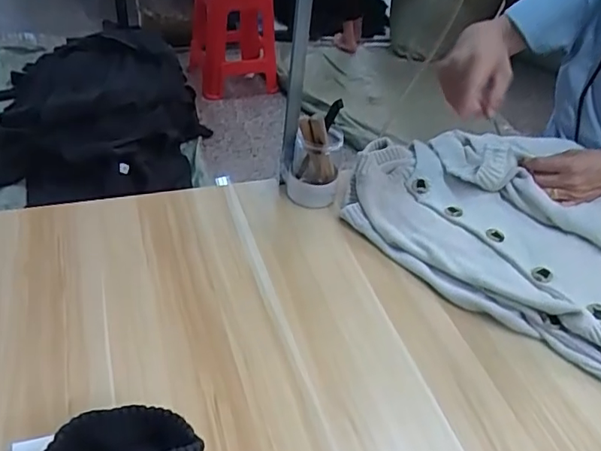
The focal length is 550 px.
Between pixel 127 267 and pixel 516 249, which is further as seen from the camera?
pixel 516 249

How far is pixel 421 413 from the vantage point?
613mm

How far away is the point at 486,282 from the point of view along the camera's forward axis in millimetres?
769

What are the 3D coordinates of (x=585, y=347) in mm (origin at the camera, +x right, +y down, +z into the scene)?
(362, 155, 696)

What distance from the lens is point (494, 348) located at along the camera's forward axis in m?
0.723

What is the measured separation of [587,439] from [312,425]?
323 millimetres

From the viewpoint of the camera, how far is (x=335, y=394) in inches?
24.88

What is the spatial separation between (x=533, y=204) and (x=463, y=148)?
0.558 feet

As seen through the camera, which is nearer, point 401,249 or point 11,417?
point 11,417

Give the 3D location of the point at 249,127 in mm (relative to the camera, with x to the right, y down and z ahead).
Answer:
(-237, -451, 2524)

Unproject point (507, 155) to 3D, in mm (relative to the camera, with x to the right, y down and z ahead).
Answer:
(343, -115, 907)

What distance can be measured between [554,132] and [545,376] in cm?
55.2

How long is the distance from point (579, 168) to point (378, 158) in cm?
31.2

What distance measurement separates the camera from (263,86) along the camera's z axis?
2.764 meters

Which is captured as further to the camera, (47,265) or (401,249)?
(401,249)

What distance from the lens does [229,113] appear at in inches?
100.71

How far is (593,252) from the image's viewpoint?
2.641ft

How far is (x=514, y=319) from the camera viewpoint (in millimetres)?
736

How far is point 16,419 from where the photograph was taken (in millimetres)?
589

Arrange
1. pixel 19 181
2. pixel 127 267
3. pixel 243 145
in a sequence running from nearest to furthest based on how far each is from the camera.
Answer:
pixel 127 267 < pixel 19 181 < pixel 243 145

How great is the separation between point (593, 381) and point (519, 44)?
0.615 meters

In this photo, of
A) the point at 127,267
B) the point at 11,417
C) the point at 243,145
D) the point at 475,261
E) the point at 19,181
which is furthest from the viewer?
the point at 243,145

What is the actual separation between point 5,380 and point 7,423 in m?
0.053
